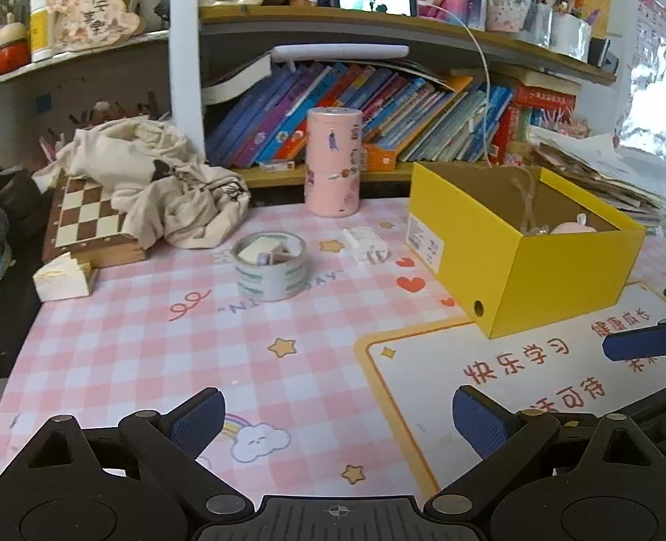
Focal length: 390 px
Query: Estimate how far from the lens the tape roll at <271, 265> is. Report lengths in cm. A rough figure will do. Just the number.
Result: 40
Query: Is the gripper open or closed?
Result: It is open.
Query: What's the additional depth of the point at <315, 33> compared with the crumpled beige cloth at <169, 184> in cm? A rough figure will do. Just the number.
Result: 16
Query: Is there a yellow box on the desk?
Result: Yes, there is an open yellow box on the right side of the desk.
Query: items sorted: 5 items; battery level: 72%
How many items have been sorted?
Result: 5 items
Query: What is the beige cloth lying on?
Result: The beige cloth is lying partly on the chessboard box.
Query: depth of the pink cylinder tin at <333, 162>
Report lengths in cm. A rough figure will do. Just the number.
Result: 56
